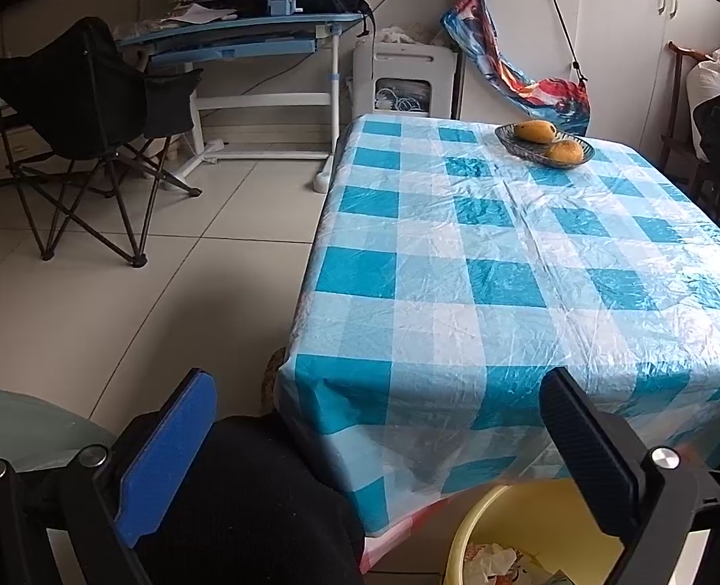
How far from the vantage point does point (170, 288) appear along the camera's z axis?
37.20 inches

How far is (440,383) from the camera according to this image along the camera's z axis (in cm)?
22.5

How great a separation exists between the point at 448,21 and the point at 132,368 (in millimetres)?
1322

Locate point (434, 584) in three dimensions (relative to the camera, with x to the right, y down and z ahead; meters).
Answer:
(0.100, 0.417, 0.455)

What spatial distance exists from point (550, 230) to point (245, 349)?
646 mm

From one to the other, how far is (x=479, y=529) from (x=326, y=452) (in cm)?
28.7

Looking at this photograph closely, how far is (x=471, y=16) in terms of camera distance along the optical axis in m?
1.05

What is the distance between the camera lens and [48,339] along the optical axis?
78.5 cm

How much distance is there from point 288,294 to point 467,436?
74.1 centimetres

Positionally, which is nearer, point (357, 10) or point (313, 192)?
point (357, 10)

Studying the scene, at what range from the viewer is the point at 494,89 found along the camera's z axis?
48.45 inches

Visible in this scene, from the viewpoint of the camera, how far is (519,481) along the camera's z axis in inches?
12.59

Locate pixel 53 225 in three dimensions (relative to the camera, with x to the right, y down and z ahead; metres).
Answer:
(-1.024, -0.196, 1.042)

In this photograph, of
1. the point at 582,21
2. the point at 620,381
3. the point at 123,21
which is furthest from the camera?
the point at 123,21

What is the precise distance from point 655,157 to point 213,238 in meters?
1.72

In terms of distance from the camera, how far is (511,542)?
17.25 inches

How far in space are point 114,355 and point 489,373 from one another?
0.83m

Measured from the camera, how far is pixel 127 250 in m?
1.04

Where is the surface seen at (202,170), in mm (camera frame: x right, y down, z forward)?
(-635, -477, 1475)

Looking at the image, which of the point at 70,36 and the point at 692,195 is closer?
the point at 70,36

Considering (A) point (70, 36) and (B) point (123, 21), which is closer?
(A) point (70, 36)

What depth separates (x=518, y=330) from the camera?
0.25 meters

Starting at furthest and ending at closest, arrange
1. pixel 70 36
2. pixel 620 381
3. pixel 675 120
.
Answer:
1. pixel 675 120
2. pixel 70 36
3. pixel 620 381
